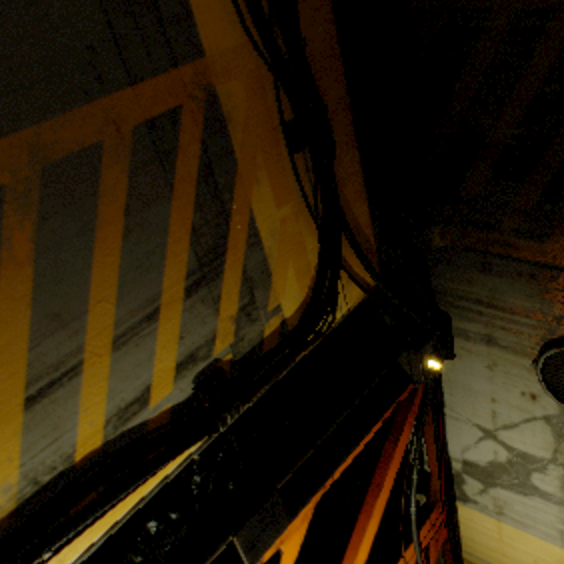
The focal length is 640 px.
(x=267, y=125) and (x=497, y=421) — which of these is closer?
(x=267, y=125)

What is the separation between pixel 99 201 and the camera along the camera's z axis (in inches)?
133

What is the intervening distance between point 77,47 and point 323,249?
2.03 meters

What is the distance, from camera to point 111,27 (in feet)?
10.6

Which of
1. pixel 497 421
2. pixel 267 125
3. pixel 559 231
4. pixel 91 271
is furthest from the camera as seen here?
pixel 497 421

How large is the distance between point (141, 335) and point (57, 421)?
59 cm

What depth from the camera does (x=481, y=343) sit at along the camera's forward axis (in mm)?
5866

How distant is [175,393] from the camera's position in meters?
3.96

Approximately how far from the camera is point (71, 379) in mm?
3461

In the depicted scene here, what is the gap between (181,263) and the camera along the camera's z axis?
12.4 feet

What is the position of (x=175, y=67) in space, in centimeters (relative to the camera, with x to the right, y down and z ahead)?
(-50, -109, 351)

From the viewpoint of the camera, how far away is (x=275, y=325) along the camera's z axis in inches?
176

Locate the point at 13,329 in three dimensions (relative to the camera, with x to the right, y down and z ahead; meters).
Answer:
(-1.17, 0.22, 3.20)

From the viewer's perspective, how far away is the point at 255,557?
4.78 meters

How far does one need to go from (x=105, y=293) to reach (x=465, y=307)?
3.43 metres

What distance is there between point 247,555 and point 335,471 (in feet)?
3.37

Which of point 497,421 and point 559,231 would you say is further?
point 497,421

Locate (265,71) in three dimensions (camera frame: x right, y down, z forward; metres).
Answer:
(-0.06, -1.23, 3.94)

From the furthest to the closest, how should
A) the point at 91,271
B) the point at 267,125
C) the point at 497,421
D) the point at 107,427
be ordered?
the point at 497,421 > the point at 267,125 > the point at 107,427 > the point at 91,271

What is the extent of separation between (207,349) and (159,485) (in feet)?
2.81

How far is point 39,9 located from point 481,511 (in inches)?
267

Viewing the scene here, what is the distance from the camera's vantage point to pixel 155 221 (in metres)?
3.62
